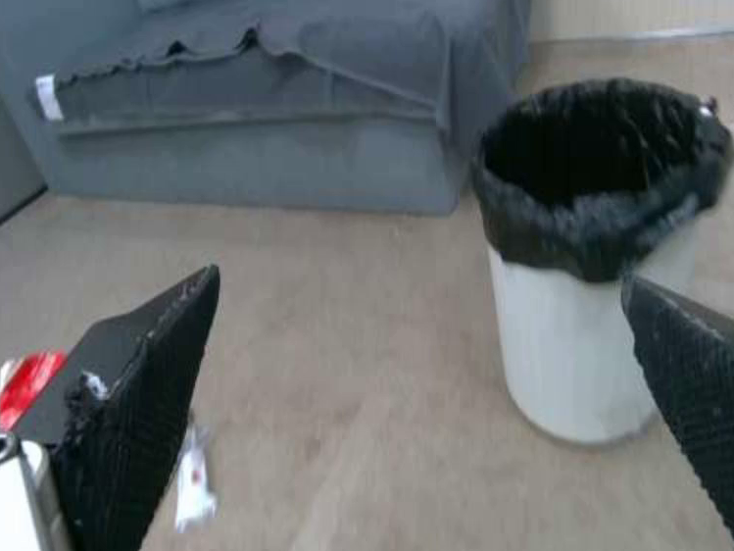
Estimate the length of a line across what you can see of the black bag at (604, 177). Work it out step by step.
Physical size ≈ 22.9 cm
Endpoints: (480, 147), (713, 205)
Apparent size = √((713 - 480)² + (205 - 147)²) = 240 px
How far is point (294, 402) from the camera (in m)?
0.731
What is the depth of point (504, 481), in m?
0.567
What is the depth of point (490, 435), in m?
0.611
